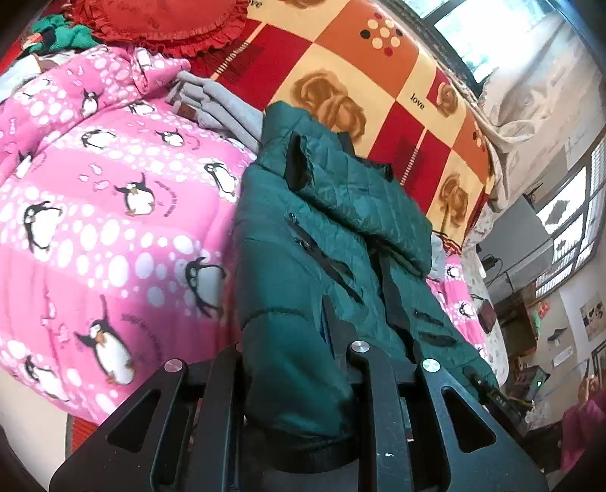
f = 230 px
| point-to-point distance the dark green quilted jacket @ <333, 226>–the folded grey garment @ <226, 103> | 28.0 cm |
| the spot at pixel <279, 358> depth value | 7.0 cm |
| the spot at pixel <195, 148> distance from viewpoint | 28.6 cm |
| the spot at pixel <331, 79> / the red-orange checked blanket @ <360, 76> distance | 8.0 cm |
